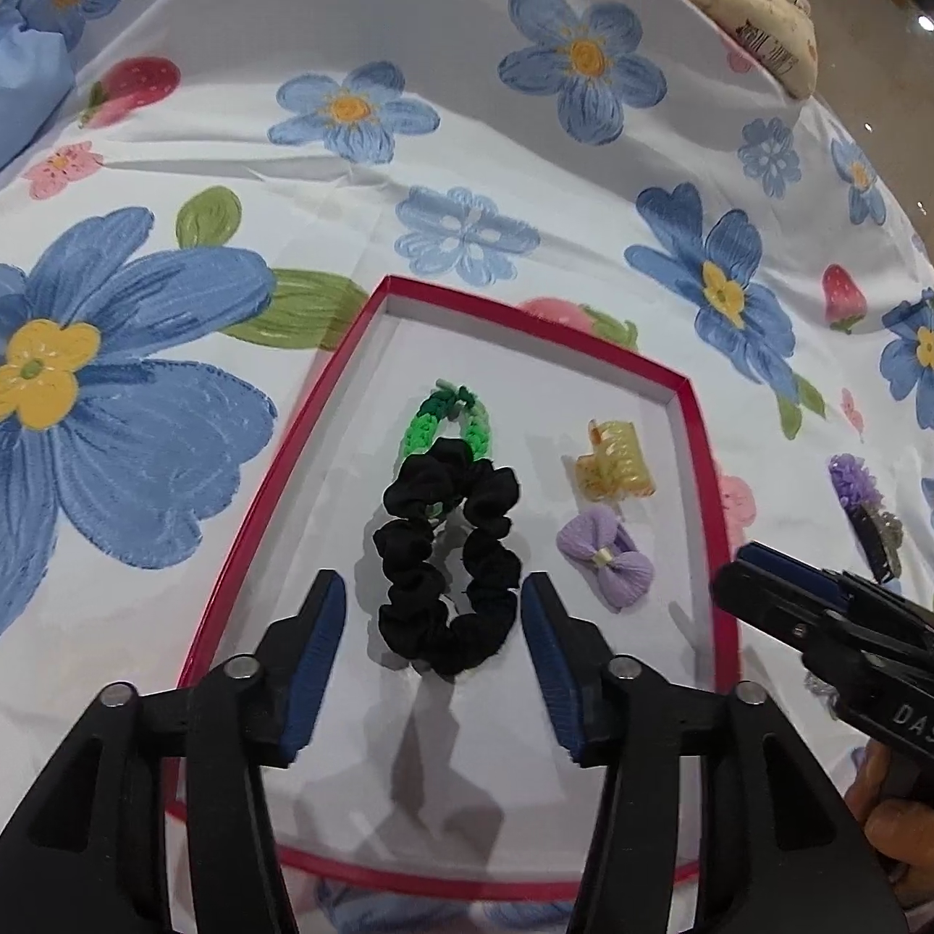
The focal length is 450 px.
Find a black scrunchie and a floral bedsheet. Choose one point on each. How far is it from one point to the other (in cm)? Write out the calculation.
Black scrunchie: pixel (443, 478), depth ≈ 17.2 cm
Floral bedsheet: pixel (97, 357), depth ≈ 17.8 cm
Difference in the image plane ≈ 18.8 cm
Depth difference = 17.8 - 17.2 = 0.6 cm
Straight-line distance = √(difference in the image plane² + depth difference²) = √(18.8² + 0.6²) = 18.8 cm
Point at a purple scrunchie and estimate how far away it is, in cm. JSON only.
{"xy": [591, 536], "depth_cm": 19.4}
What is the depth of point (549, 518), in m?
0.210
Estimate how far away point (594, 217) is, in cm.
35.6
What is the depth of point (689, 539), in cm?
21.6
